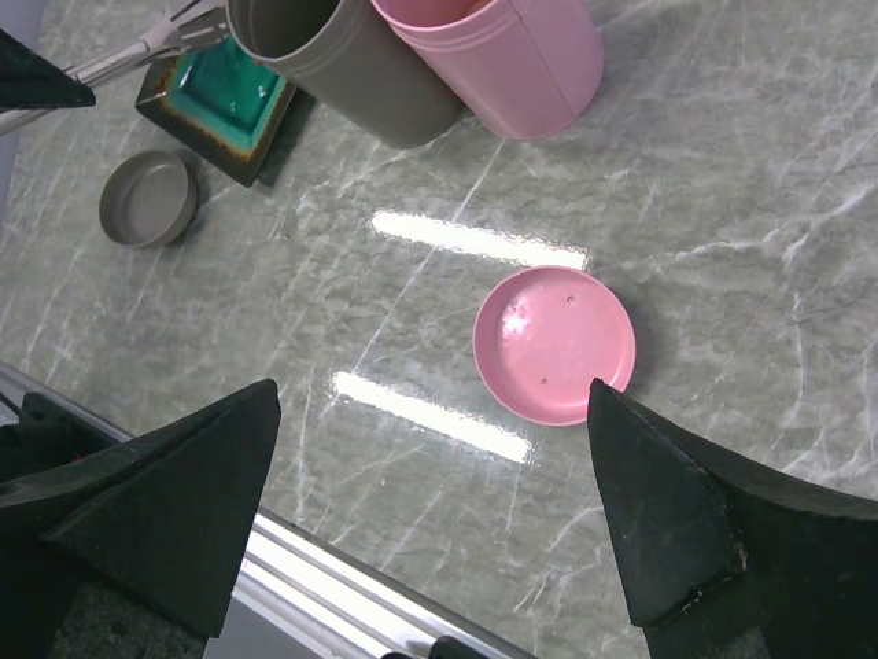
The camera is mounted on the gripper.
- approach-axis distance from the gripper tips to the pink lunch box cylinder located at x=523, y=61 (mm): 237
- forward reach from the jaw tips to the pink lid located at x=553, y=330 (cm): 16.6
